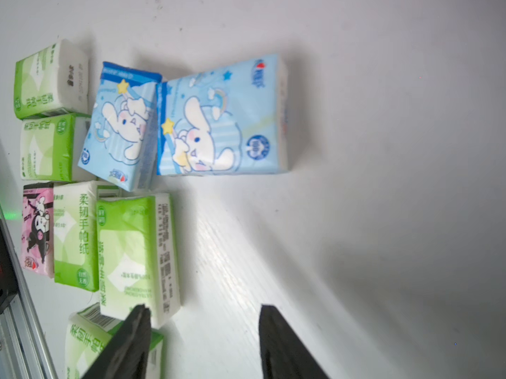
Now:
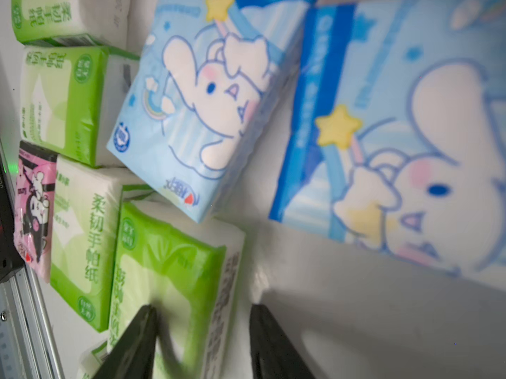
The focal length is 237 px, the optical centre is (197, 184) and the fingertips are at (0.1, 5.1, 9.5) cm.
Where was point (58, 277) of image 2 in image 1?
[60, 268]
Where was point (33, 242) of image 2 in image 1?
[38, 249]
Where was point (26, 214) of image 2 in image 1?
[32, 232]
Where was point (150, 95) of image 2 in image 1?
[97, 130]
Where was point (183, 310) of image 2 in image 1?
[139, 240]
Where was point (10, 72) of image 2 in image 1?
[6, 142]
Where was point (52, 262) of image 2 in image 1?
[55, 259]
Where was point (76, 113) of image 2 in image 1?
[59, 151]
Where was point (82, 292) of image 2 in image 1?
[78, 265]
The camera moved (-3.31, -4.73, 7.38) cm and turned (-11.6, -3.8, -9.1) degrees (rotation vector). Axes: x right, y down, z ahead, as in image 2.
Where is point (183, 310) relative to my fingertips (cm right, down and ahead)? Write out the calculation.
In image 1: (139, 240)
Lens distortion: small
Without the rotation = (139, 240) rotated by (11.6, 3.8, 9.1) degrees = (152, 183)
Shift in y = 183 - 310 = -127 px
Pixels from centre = 183 - 184 = -1 px
Depth = (focal length · move down - pixels from centre · move ahead) / shift = (237 · (-4.73) - (-1) · 7.38) / (-127) = (-1121.01 - (-7.38)) / (-127) = -1113.63 / (-127) = 8.8 cm
Right of the camera ≈ -0.5 cm
Down from the camera ≈ 4.4 cm
From the fingertips = (right, down, depth) - fingertips = (-0.5, 4.4, 8.8) - (0.1, 5.1, 9.5) = (-0.6, -0.7, -0.7) cm
Is that point where the fingertips would close? yes
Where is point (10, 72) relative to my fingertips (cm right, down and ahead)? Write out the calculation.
In image 1: (6, 142)
Lens distortion: small
Without the rotation = (6, 142) rotated by (11.6, 3.8, 9.1) degrees = (31, 64)
Shift in x = 31 - 10 = 21 px
Pixels from centre = 31 - 197 = -166 px
Depth = (focal length · move right - pixels from centre · move ahead) / shift = (237 · (-3.31) - (-166) · 7.38) / 21 = (-784.47 - (-1225.08)) / 21 = 440.61 / 21 = 21.0 cm
Right of the camera ≈ -16.7 cm
Down from the camera ≈ -9.3 cm
From the fingertips = (right, down, depth) - fingertips = (-16.7, -9.3, 21.0) - (0.1, 5.1, 9.5) = (-16.8, -14.4, 11.5) cm
Is that point where the fingertips would close? no
